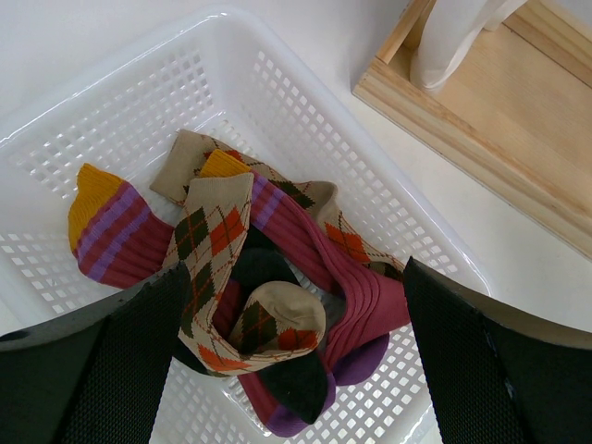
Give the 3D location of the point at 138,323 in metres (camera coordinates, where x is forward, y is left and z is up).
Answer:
(0.102, 0.045, -0.028)

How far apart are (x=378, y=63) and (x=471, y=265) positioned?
223 millimetres

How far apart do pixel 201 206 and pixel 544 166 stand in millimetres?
416

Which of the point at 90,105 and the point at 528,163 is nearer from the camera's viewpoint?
the point at 90,105

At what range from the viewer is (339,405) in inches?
12.06

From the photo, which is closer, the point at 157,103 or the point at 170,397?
the point at 170,397

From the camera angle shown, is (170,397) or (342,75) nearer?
(170,397)

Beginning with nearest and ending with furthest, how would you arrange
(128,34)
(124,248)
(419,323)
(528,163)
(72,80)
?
(419,323)
(72,80)
(124,248)
(128,34)
(528,163)

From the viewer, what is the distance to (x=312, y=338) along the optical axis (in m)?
0.30

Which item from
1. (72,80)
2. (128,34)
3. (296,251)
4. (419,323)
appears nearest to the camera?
(419,323)

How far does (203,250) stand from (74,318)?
8.26 inches

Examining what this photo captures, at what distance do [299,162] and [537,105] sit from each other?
340mm

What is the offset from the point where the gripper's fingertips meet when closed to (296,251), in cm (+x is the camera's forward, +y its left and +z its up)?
(18.1, 0.1, -0.6)

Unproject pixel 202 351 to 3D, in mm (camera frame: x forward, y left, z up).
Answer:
(261, 70, -91)

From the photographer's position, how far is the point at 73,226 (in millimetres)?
296

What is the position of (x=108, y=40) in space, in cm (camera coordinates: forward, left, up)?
(37.3, 19.9, 19.3)

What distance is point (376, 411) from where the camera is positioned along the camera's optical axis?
0.28 metres

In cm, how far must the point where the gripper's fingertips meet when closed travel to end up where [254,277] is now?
17.5

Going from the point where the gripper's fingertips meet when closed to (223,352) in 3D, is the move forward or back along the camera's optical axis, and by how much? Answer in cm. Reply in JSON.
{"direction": "forward", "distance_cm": 10.4}

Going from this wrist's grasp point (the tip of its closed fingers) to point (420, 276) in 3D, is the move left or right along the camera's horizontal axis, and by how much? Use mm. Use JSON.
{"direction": "right", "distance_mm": 45}

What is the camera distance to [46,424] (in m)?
0.07

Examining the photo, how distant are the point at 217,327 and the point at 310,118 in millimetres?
195

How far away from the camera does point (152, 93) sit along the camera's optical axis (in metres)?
0.30

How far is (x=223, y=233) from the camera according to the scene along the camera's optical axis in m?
0.30

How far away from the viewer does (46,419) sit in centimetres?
6.7

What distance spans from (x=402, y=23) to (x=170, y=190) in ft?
0.98

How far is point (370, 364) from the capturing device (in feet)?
1.03
